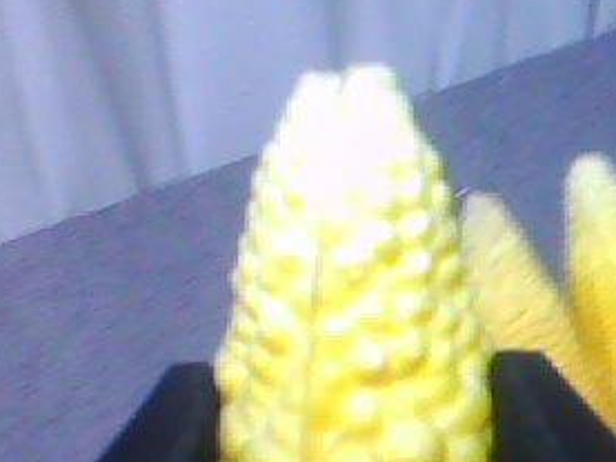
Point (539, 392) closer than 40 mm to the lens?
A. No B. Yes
A
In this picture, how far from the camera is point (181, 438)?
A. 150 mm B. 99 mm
B
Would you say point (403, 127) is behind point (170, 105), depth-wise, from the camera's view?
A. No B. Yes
A
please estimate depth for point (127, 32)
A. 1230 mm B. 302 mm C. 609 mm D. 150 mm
C
